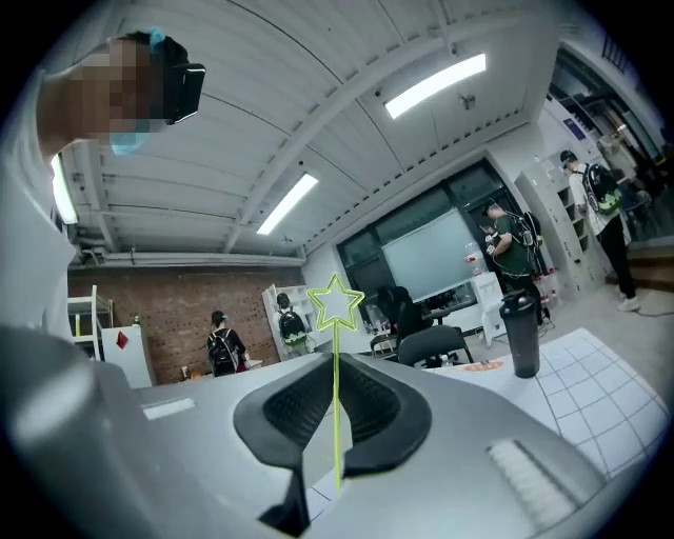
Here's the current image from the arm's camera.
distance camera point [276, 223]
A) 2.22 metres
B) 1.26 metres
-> A
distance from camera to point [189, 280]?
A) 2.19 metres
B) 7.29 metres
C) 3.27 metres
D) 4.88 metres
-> A
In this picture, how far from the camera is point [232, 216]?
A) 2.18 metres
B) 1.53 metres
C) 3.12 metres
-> A
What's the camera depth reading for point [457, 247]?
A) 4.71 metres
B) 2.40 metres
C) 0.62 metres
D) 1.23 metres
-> B
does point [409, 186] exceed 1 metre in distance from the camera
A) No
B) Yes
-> B
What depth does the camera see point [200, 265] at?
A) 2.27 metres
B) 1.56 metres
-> A
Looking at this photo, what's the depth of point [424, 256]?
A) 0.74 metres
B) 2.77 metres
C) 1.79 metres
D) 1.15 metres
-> B
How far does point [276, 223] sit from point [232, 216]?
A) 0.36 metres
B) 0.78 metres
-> B
